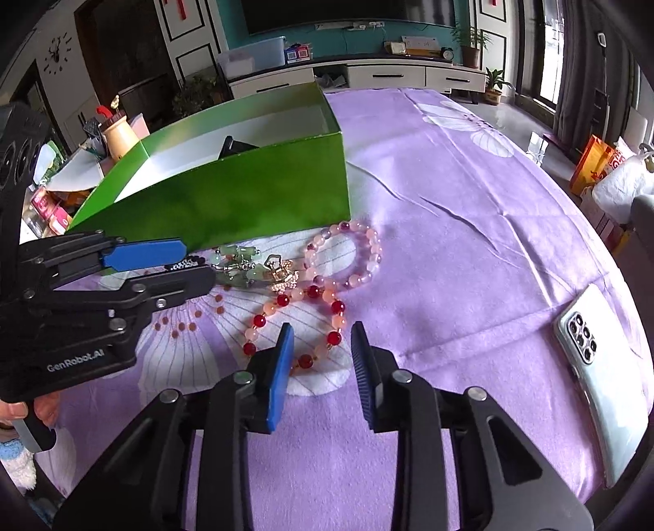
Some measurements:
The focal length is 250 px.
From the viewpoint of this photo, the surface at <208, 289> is 0.13 metres away.
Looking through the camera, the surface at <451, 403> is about 0.07 metres away.
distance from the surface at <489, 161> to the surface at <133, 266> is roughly 0.36 metres
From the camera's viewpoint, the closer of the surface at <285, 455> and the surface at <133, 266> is the surface at <285, 455>.
